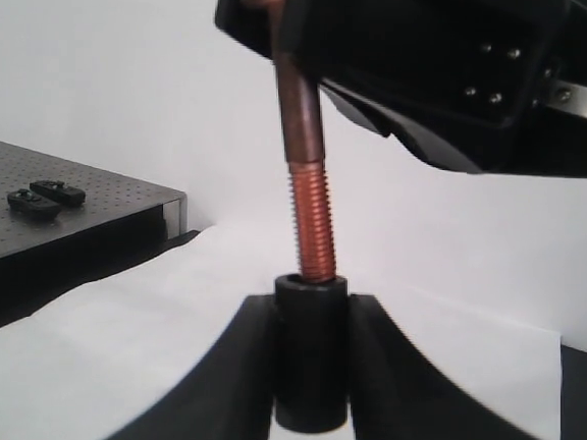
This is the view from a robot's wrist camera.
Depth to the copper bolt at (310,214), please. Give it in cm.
11.0 cm.

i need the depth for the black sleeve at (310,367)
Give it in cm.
10.9 cm.

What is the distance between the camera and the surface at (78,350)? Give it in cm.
56.0 cm.

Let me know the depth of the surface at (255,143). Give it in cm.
81.5 cm.

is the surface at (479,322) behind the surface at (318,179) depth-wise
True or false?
True.

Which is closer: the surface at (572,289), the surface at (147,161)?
The surface at (572,289).

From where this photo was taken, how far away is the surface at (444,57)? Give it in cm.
11.5 cm.

